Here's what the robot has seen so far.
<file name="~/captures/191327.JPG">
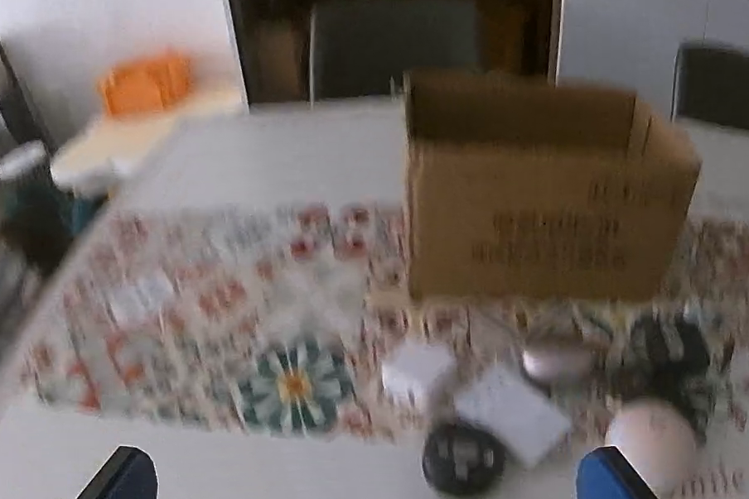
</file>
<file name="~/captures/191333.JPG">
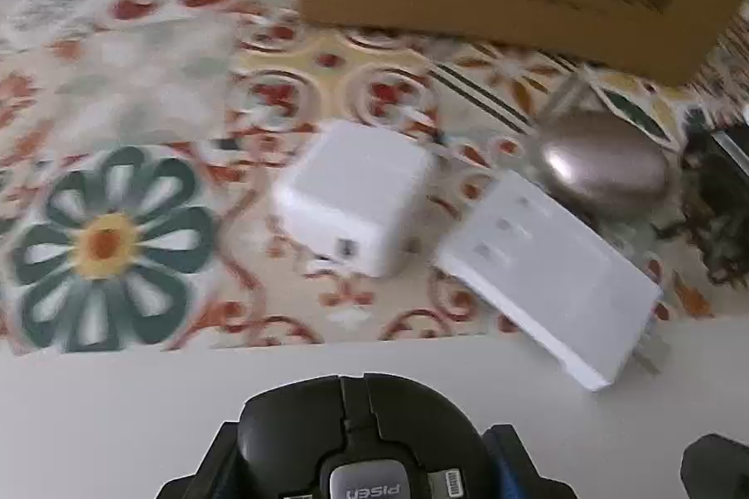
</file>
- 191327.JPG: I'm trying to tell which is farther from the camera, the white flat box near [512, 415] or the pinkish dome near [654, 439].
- the white flat box
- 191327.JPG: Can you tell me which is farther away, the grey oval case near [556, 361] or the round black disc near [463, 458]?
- the grey oval case
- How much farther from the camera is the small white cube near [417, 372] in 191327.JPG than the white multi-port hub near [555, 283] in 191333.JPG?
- 19.5cm
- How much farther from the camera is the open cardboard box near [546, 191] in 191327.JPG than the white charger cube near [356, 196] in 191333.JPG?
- 19.8cm
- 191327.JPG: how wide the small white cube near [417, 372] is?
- 5.1cm
